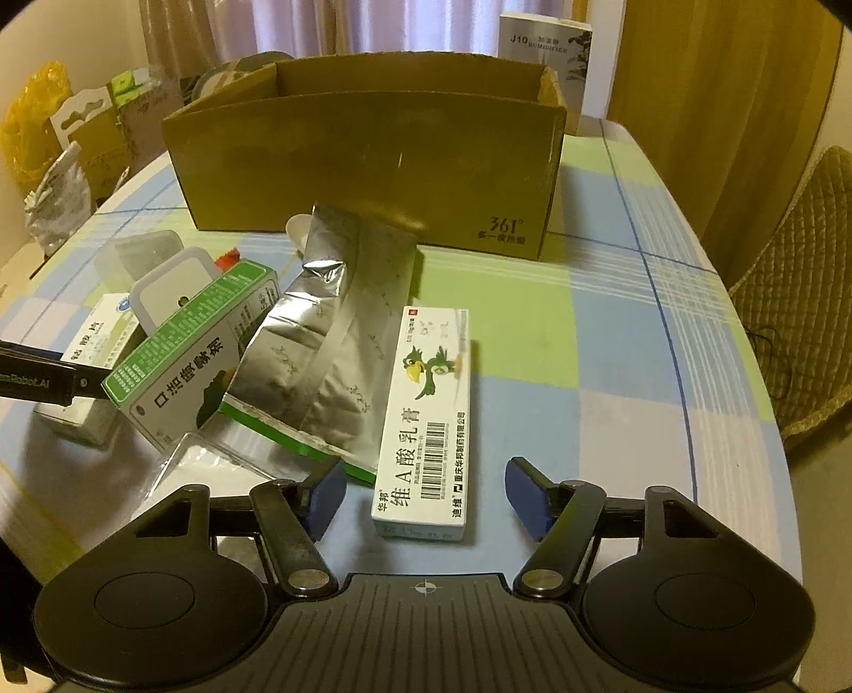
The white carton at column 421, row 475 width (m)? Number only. 0.039
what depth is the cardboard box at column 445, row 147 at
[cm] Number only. 24.5
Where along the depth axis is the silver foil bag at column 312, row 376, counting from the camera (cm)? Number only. 18.4
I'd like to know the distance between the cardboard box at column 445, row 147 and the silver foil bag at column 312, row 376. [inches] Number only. 7.1
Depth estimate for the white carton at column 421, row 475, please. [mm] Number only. 168
